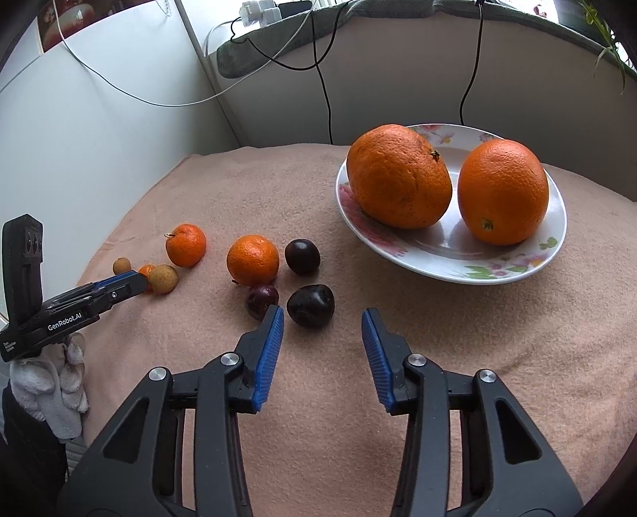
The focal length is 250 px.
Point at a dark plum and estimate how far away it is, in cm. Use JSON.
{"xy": [310, 304], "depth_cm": 13.0}
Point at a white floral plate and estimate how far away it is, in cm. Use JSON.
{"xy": [443, 252], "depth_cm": 13.8}
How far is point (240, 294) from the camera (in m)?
0.173
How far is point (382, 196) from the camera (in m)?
0.126
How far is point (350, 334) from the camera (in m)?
0.134
